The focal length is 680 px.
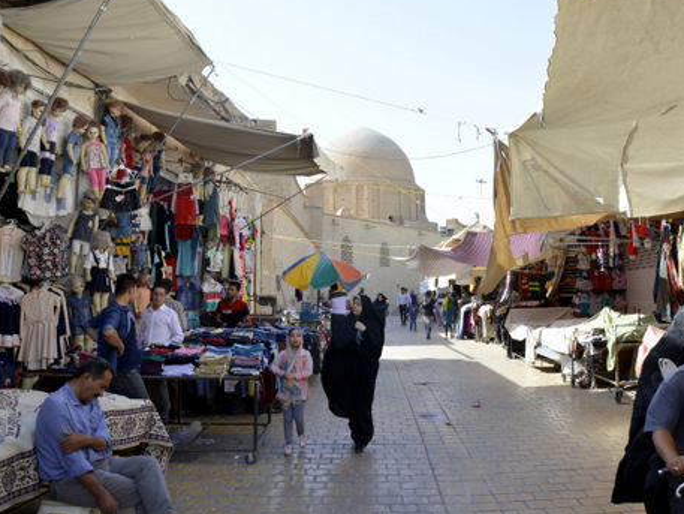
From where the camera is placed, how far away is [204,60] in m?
7.16

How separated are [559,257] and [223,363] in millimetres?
9640

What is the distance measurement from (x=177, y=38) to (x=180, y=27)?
13cm

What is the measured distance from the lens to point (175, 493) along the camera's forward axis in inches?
221

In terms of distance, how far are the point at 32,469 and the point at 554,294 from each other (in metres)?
12.3

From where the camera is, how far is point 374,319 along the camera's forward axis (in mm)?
7307

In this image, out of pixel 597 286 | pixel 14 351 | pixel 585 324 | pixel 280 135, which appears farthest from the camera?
pixel 597 286

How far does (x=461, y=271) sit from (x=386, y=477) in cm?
1584

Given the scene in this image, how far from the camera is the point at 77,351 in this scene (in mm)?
7157

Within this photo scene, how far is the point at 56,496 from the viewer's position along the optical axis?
3.98 m

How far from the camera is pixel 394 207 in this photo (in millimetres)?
50773

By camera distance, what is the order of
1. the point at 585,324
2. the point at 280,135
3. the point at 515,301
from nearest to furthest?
1. the point at 280,135
2. the point at 585,324
3. the point at 515,301

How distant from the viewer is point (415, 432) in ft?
25.6

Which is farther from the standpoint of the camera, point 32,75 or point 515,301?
point 515,301

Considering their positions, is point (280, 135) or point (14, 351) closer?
point (14, 351)

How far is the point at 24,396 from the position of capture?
497 centimetres

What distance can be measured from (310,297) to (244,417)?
87.3 ft

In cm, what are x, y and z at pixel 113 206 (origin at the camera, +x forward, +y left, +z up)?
(807, 265, 60)

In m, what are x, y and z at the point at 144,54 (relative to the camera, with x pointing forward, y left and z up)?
(7.03, 2.01, 2.07)

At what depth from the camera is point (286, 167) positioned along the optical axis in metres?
9.92

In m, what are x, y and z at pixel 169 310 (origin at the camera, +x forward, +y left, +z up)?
(7.88, 1.95, -0.61)

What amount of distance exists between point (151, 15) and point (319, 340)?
23.8 ft

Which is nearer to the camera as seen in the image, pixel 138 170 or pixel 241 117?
pixel 138 170
